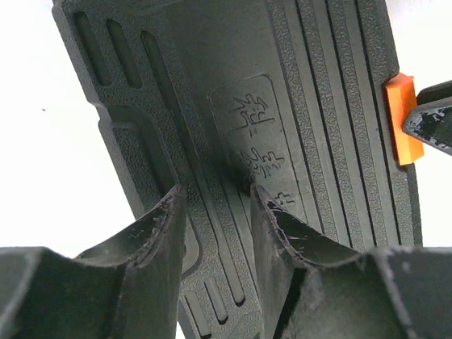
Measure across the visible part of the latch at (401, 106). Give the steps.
Actual span: about 4.1 cm
Edges: (397, 74), (410, 163)
Span in pixels = sqrt((410 - 397)^2 + (163 - 74)^2) = 90 px
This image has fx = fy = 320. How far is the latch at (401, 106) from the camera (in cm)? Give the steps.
Distance = focal length * actual span / span in pixels = 320 * 4.1 / 90 = 14.6 cm
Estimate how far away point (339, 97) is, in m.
0.140
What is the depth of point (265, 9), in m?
0.129
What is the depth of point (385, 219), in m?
0.156
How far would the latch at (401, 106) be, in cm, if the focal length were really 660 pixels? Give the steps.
Distance = focal length * actual span / span in pixels = 660 * 4.1 / 90 = 30.1 cm
